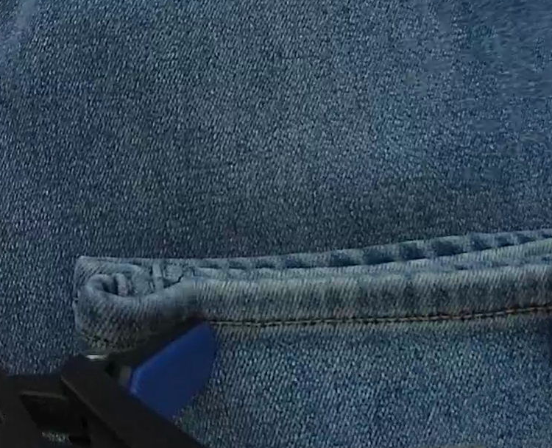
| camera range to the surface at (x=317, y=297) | 12.7cm |
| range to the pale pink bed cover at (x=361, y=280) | can't see any pale pink bed cover |
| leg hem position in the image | (x=369, y=285) |
